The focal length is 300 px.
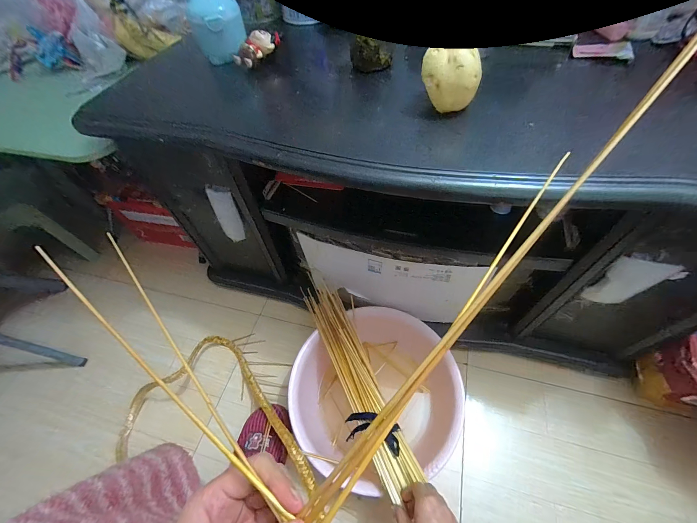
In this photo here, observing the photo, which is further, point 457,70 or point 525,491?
point 525,491

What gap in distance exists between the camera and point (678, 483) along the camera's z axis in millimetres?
579

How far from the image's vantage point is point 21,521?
0.295 m

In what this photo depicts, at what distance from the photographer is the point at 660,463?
0.597 metres

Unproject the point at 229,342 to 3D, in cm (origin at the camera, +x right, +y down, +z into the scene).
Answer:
(-33.2, 22.5, 82.0)

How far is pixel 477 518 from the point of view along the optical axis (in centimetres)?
59.0

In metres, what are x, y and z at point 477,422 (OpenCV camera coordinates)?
(0.297, 0.370, 0.678)

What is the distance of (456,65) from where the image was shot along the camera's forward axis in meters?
0.375

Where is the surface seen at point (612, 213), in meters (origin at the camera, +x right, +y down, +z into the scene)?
(0.377, -0.069, 0.423)

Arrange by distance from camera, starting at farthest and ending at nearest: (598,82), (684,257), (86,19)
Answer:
(86,19), (598,82), (684,257)

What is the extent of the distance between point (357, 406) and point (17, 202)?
3.922 ft

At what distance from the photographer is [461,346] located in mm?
757

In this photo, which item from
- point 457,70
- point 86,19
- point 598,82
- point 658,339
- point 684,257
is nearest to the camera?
point 457,70

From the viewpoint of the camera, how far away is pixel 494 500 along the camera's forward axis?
23.93 inches

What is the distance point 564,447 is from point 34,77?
61.45 inches

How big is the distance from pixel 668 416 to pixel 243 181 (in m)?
0.989

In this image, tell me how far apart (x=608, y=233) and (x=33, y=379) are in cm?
151.7

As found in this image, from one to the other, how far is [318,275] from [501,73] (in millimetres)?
569

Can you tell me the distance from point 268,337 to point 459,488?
57.7 cm

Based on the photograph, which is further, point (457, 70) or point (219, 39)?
point (219, 39)

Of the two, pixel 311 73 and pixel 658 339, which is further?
pixel 311 73

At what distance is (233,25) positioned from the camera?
1.739 ft

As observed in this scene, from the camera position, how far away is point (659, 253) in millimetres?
432
